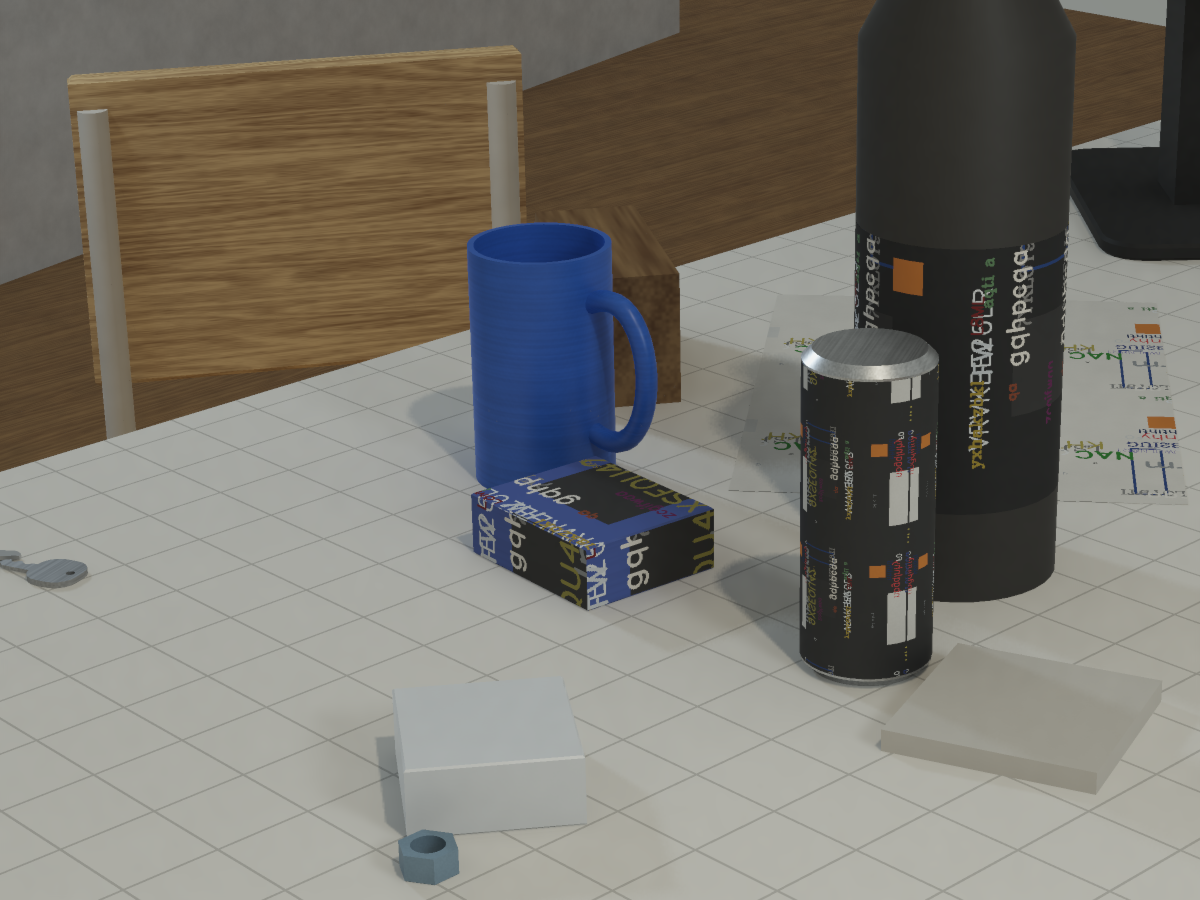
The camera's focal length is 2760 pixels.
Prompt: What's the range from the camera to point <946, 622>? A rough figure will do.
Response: 1.1 m

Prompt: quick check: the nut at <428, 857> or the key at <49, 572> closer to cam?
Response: the nut

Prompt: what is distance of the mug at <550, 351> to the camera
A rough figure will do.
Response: 1.3 m

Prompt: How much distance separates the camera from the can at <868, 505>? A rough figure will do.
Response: 1.1 m

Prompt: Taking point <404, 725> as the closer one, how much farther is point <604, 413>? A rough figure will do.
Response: 0.3 m

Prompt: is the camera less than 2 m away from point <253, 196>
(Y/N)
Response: N

